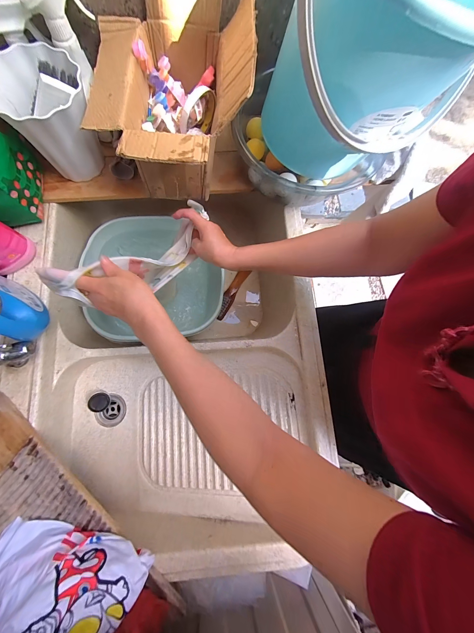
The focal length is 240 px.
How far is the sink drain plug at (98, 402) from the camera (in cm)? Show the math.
Edges: (87, 402), (110, 402)
Actual size ≈ 5.0 cm
Apparent size = 110 - 87 = 23 px
Distance from the camera = focal length · actual size / apparent size = 240 · 5.0 / 23 = 52.2 cm
